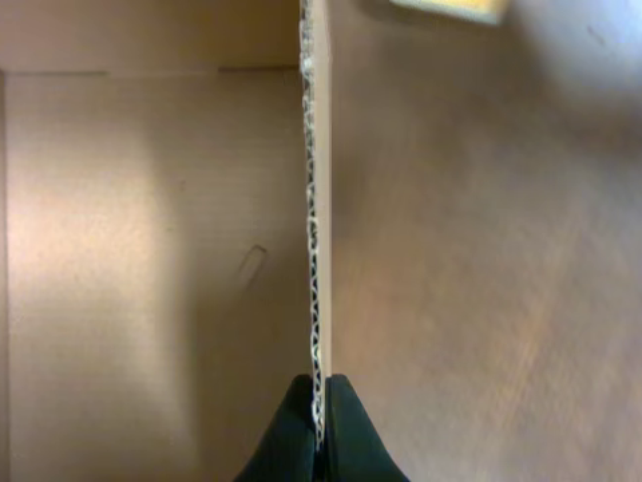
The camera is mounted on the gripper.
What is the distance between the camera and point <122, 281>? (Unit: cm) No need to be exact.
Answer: 28 cm
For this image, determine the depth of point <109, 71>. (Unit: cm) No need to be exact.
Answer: 27 cm
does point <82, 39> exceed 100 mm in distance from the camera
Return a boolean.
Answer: True
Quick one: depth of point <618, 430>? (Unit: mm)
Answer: 225 mm
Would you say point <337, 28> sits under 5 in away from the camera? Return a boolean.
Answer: False
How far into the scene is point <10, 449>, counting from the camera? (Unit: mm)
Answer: 282 mm
